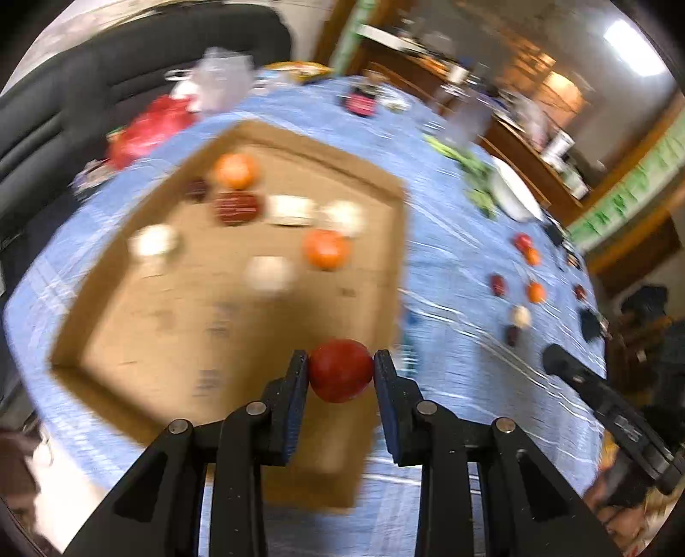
depth at the spot at pixel (x=273, y=265)	18 centimetres
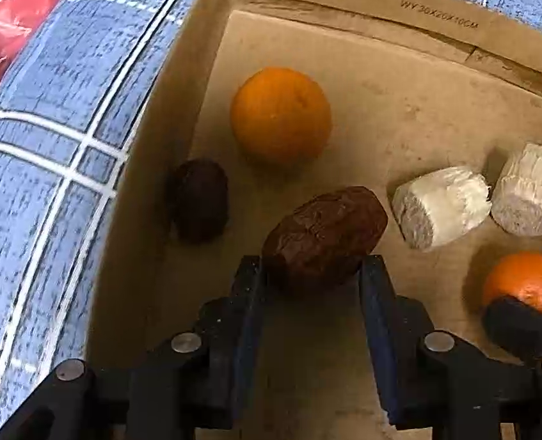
depth at the spot at pixel (x=422, y=206)	12 centimetres
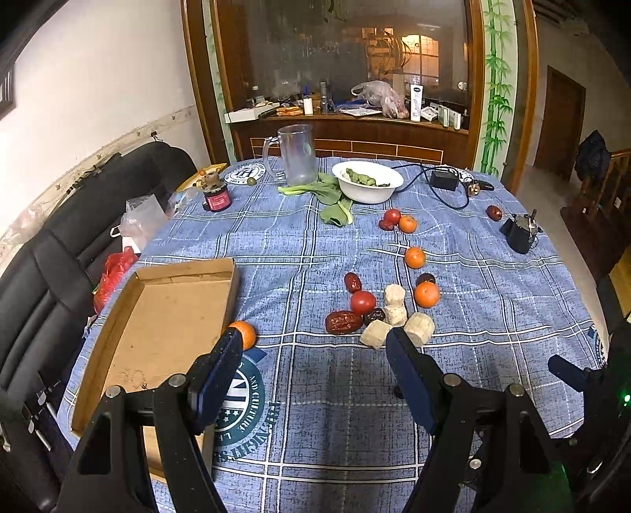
depth at the spot at pixel (x=260, y=82)	108 centimetres
